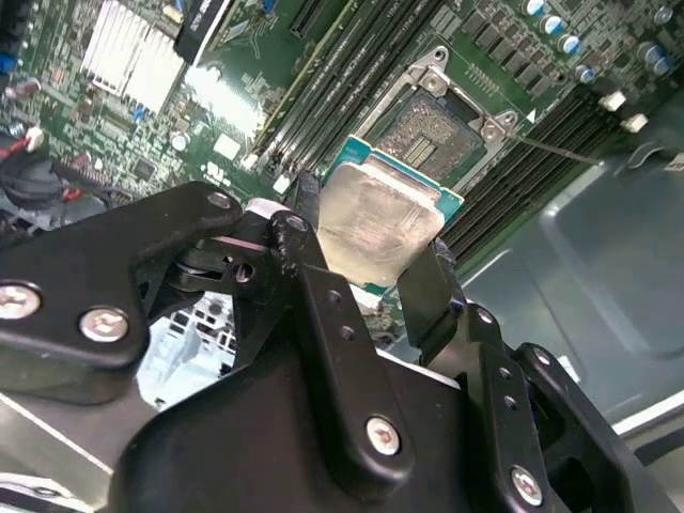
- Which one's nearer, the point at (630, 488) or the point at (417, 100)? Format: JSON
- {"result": "point at (630, 488)"}
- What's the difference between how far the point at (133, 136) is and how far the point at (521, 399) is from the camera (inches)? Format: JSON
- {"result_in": 6.6}
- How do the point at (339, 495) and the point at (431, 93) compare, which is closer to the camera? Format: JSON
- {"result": "point at (339, 495)"}
